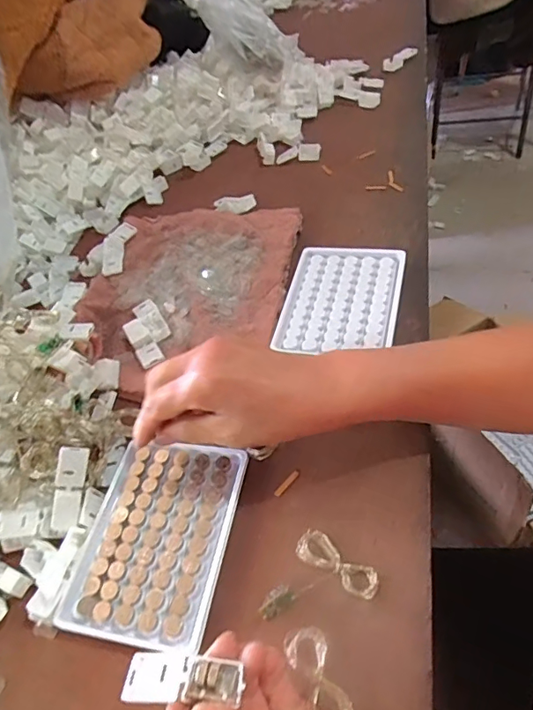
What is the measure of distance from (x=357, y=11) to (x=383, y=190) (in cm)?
59.4

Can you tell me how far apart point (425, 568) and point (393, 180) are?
0.412m

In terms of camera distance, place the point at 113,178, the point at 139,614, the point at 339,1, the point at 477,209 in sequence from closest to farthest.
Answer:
the point at 139,614, the point at 113,178, the point at 339,1, the point at 477,209

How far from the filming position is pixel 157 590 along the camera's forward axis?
304mm

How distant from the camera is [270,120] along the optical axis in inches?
25.79

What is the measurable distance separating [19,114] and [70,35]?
11.7 cm

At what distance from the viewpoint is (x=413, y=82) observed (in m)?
0.694

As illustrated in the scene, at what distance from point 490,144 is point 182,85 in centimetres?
144.4

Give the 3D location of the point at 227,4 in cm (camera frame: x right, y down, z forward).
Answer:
(-4.9, -44.6, 64.0)

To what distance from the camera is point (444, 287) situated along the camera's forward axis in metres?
1.490

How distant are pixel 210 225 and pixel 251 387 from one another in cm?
29.7

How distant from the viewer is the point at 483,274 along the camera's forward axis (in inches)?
56.79

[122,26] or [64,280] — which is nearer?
[64,280]

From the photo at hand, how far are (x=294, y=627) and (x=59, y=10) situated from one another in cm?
70.9

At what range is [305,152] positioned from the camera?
61.1 cm

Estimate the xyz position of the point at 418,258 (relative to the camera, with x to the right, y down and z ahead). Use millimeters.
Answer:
(143, -91, 471)

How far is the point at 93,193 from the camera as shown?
62.9cm

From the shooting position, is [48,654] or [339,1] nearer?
[48,654]

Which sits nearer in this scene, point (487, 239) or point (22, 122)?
point (22, 122)

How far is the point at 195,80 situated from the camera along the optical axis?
2.247 feet

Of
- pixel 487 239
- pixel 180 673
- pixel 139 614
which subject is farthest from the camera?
pixel 487 239

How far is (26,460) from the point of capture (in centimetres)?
34.5

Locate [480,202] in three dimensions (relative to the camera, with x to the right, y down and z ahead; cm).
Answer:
(70.2, -50.2, 164.6)
